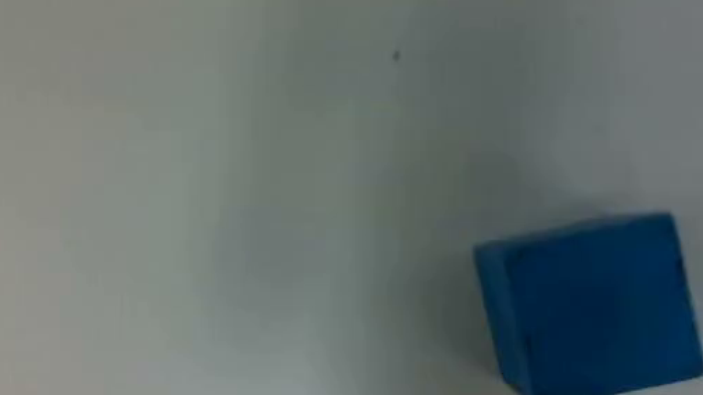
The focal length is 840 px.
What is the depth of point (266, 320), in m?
0.292
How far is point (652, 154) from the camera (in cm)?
28.5
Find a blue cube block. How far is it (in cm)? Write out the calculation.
Location: (589, 306)
Edges: (492, 330), (689, 290)
Span in pixels = √((689 - 492)² + (330 - 290)²) = 201 px
Actual span ≈ 6.0 cm
Distance = focal length · actual span / span in pixels = 840 · 6.0 / 201 = 25.1 cm
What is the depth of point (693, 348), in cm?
23.8
